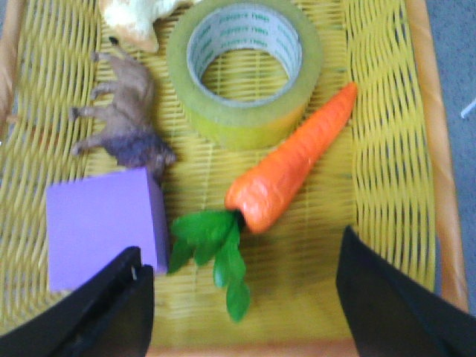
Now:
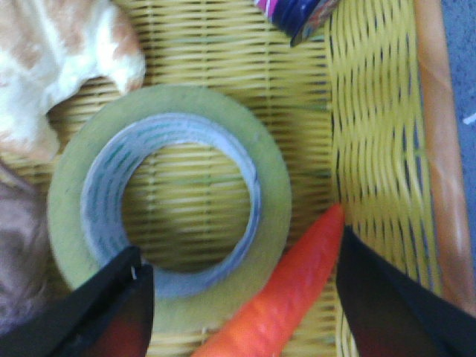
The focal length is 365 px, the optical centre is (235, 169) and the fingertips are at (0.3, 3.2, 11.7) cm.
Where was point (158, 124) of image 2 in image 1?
[233, 13]
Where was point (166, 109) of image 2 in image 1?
[239, 3]
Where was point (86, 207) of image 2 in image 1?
[189, 56]
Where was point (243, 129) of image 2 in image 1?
[290, 12]
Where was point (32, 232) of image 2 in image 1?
[144, 90]
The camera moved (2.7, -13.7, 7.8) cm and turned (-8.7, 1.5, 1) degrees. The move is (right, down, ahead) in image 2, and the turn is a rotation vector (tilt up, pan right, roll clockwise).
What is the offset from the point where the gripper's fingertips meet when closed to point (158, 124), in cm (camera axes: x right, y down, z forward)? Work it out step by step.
In image 1: (233, 13)
Lens distortion: small
With the camera's turn undone = (233, 13) rotated by (8.7, -1.5, -1) degrees = (219, -58)
Shift in y = -58 - 124 = -182 px
Pixels from centre = -58 - 169 = -227 px
Depth = (focal length * move down - pixels from centre * move ahead) / shift = (365 * (-13.7) - (-227) * 7.8) / (-182) = (-5000.5 - (-1770.6)) / (-182) = -3229.9 / (-182) = 17.7 cm
Right of the camera = (x - centre x) * depth / focal length = (158 - 235) * 17.7 / 365 = -3.7 cm
Down from the camera = (y - centre y) * depth / focal length = (124 - 169) * 17.7 / 365 = -2.2 cm
From the fingertips = (right, down, depth) - fingertips = (-3.7, -2.2, 17.7) - (0.3, 3.2, 11.7) = (-4.0, -5.4, 6.0) cm
Would the fingertips close on that exact spot? no
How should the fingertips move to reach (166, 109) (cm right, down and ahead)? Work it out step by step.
In image 1: (239, 3)
Lens distortion: small
With the camera's turn undone = (239, 3) rotated by (8.7, -1.5, -1) degrees = (226, -69)
Shift in y = -69 - 109 = -178 px
Pixels from centre = -69 - 169 = -238 px
Depth = (focal length * move down - pixels from centre * move ahead) / shift = (365 * (-13.7) - (-238) * 7.8) / (-178) = (-5000.5 - (-1856.4)) / (-178) = -3144.1 / (-178) = 17.7 cm
Right of the camera = (x - centre x) * depth / focal length = (166 - 235) * 17.7 / 365 = -3.3 cm
Down from the camera = (y - centre y) * depth / focal length = (109 - 169) * 17.7 / 365 = -2.9 cm
From the fingertips = (right, down, depth) - fingertips = (-3.3, -2.9, 17.7) - (0.3, 3.2, 11.7) = (-3.6, -6.1, 6.0) cm
Would the fingertips close on that exact spot? no
